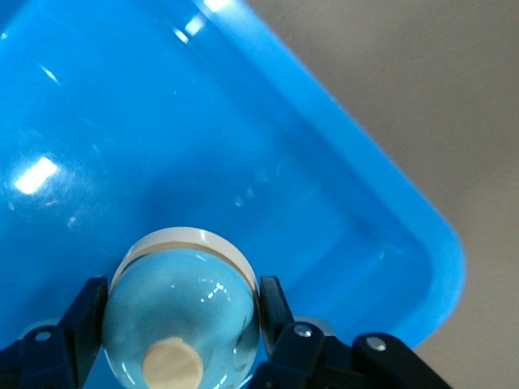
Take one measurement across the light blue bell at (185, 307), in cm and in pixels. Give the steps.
Real size ≈ 5.5 cm
Opposite edges: (105, 307), (259, 307)
Size in pixels = 259 - 105 = 154 px
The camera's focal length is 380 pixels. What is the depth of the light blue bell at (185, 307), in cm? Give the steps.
Depth = focal length · real size / size in pixels = 380 · 5.5 / 154 = 13.6 cm
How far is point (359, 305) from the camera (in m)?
0.19
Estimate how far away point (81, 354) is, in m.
0.12
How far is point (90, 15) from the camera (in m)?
0.18
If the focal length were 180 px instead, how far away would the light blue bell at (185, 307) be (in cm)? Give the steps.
Depth = focal length · real size / size in pixels = 180 · 5.5 / 154 = 6.4 cm
